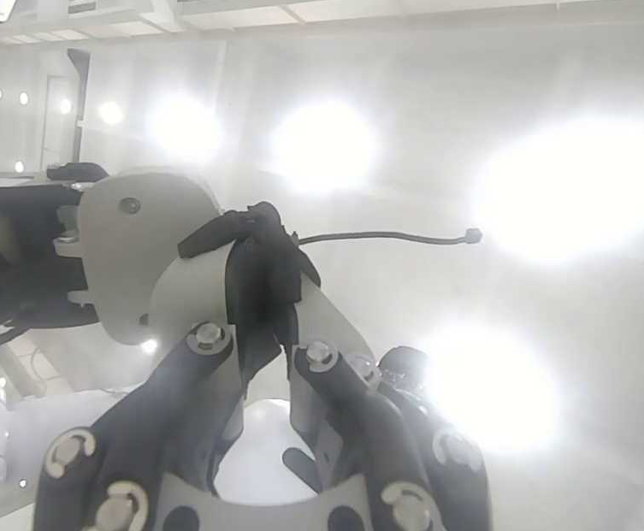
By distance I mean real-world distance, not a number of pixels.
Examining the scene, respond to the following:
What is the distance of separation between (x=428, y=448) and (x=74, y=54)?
23.518ft

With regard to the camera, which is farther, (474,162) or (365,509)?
(474,162)

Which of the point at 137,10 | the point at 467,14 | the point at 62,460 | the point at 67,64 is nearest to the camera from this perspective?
the point at 62,460

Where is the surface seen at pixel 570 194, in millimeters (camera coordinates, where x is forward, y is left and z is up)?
(4342, -2518, 749)

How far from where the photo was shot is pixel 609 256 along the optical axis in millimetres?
4391

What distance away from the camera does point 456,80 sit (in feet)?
14.357

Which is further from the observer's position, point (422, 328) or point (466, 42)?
point (422, 328)

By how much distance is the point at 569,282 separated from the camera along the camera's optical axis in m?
4.547

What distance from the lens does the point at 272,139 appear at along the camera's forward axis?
5016mm

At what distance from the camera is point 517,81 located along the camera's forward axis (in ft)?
13.791

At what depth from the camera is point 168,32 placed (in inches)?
197.28

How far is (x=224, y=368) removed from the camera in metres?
0.090

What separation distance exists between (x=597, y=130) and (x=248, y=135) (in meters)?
3.838

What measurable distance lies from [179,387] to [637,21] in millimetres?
5135

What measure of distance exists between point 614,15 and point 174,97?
492.1 centimetres

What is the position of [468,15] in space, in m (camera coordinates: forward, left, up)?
(4.217, -1.497, 2.652)

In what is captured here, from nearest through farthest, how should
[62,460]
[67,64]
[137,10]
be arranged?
[62,460] → [137,10] → [67,64]

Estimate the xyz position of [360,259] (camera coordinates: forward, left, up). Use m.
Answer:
(5.073, -0.449, 0.086)

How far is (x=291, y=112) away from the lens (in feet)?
16.085

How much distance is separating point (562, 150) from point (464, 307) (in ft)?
6.383

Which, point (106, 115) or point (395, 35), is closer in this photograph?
point (395, 35)

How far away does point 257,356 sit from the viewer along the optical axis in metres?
0.117

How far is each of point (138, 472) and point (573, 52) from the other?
5070 millimetres
